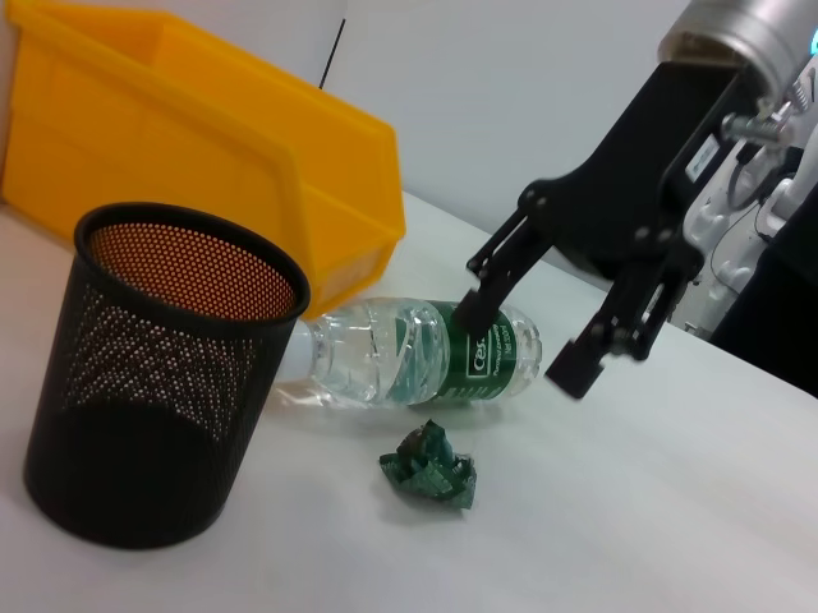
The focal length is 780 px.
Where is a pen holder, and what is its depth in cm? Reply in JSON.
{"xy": [132, 386], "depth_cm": 26.4}
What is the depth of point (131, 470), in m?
0.276
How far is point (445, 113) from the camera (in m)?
0.812
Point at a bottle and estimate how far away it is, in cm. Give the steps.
Position in the image: (378, 351)
Endpoints: (409, 299), (409, 404)
Apparent size = 404 − 299 = 105 px
Actual size ≈ 5.9 cm
Distance from the camera = focal length × actual size ÷ apparent size = 780 × 5.9 ÷ 105 = 43.8 cm
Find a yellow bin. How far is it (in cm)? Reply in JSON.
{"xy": [137, 107], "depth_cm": 40.9}
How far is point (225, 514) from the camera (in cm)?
32.2
